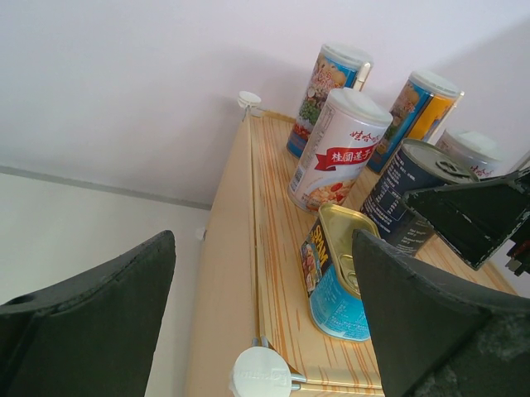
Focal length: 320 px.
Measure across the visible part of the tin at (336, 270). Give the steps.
Real size ≈ 10.5 cm
Opposite edges: (330, 335), (343, 208)
Size in pixels = sqrt((343 - 330)^2 + (335 - 208)^2) = 128 px
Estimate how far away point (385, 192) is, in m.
0.303
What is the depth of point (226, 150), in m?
0.681
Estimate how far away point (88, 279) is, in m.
0.091
